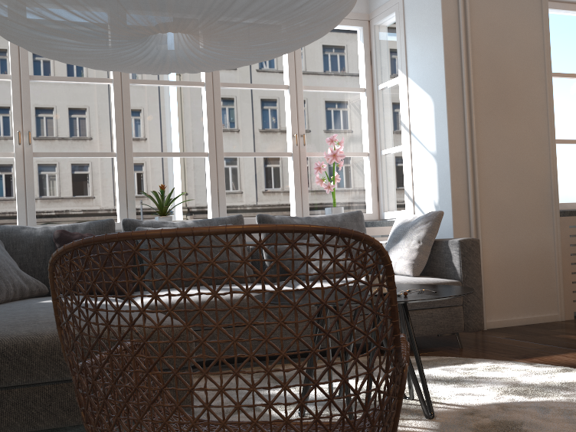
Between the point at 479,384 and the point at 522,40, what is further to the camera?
the point at 522,40

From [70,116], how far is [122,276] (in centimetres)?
5704

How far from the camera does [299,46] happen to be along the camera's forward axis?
9.37ft

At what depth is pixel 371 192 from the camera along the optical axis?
5615 mm

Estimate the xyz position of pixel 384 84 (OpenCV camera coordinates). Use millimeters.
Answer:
(773, -1051, 5520)

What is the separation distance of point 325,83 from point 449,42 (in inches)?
2012

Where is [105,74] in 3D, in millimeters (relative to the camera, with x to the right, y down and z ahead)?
(-15639, -12094, 57576)

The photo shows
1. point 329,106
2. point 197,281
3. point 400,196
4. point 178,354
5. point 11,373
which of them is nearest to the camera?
point 197,281

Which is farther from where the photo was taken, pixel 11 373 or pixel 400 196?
pixel 400 196

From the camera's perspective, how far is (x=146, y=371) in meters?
1.21

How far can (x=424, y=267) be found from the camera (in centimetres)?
440

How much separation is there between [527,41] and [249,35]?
328cm

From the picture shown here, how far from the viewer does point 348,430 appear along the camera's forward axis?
3.96 feet

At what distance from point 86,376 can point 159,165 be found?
57474 mm

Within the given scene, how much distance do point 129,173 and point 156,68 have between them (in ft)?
6.79

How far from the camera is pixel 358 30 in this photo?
3429cm

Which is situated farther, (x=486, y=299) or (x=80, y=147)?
(x=80, y=147)

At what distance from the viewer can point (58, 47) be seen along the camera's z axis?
8.29 feet

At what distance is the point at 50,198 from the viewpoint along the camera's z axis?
57.1m

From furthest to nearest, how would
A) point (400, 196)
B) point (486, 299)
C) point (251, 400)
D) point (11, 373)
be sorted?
point (400, 196)
point (486, 299)
point (251, 400)
point (11, 373)

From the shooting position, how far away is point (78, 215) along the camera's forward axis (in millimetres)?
57155

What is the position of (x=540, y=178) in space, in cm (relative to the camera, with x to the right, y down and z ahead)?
(185, -27, 510)

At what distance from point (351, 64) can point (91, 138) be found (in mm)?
22664
